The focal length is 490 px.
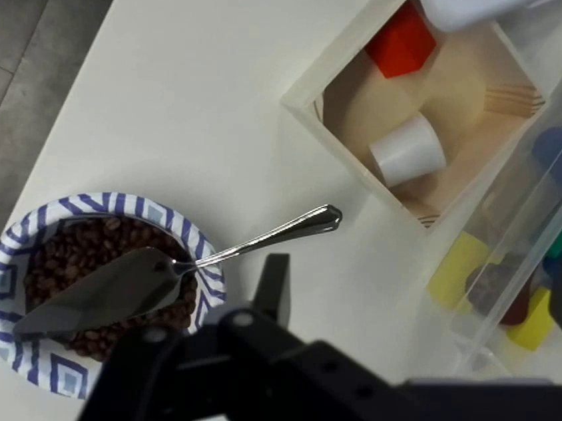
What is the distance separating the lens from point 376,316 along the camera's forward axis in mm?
425

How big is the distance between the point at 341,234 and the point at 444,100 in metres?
0.134

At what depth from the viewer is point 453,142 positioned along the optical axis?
0.384 meters

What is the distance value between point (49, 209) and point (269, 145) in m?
0.150

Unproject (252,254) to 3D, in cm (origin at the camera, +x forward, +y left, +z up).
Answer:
(38.5, 2.2, -3.4)

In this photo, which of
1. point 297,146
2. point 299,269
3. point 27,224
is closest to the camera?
point 27,224

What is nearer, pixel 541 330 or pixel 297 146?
pixel 297 146

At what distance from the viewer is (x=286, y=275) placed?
0.142m

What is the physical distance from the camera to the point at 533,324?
43.7cm

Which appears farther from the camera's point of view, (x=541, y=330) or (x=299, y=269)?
(x=541, y=330)

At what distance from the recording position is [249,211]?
1.235ft

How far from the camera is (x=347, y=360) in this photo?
92 millimetres

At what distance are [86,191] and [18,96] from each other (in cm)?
92.9

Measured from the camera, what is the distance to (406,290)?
1.388ft

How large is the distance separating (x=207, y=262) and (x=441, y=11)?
0.220 metres

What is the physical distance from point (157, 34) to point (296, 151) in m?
0.123

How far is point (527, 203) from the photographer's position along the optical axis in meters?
0.369

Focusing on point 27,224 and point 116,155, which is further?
point 116,155

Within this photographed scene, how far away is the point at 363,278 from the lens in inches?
16.20

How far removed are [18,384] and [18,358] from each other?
0.061 m

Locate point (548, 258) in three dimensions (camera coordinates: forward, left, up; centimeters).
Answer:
(42.2, -24.2, -4.3)

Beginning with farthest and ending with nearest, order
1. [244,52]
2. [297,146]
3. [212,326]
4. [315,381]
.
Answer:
[297,146]
[244,52]
[212,326]
[315,381]

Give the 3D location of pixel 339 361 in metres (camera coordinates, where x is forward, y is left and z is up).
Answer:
(0.092, -0.011, -0.029)
